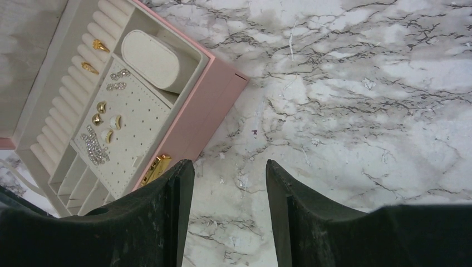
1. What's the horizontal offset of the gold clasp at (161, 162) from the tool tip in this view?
It comes to 6.1 cm to the left.
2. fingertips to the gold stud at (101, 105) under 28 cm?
yes
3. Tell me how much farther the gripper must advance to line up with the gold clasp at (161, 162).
About 3.6 cm, forward only.
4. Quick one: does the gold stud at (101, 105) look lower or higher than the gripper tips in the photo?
In the photo, the gold stud at (101, 105) appears higher than the gripper tips.
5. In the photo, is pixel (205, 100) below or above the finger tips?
Pixel (205, 100) appears above the finger tips in the photo.
